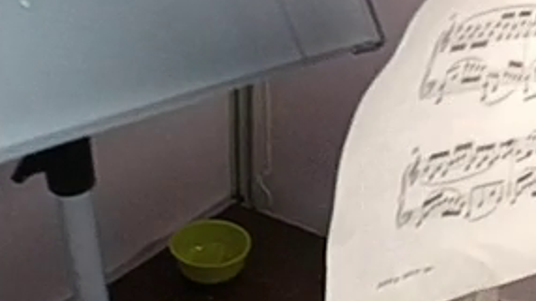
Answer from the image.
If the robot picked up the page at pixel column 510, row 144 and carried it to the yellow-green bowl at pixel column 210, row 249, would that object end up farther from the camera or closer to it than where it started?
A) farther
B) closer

A)

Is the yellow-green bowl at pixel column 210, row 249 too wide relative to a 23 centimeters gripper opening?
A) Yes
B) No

B)

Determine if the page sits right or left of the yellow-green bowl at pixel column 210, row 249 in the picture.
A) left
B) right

B)

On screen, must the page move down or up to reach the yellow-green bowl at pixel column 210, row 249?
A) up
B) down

B)

